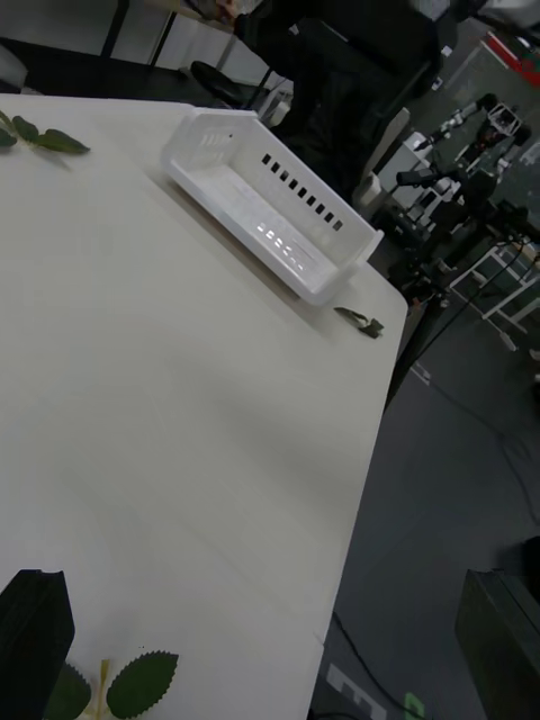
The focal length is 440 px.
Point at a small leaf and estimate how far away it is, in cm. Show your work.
Position in the image: (141, 683)
Edges: (126, 666), (160, 699)
Apparent span = sqrt((160 - 126)**2 + (699 - 666)**2) = 47 px
True span ~ 3.0 cm
Depth = focal length * true span / apparent span = 440 * 3.0 / 47 = 28.1 cm
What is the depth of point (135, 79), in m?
2.920
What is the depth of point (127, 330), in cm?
48.5
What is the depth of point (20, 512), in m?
0.313
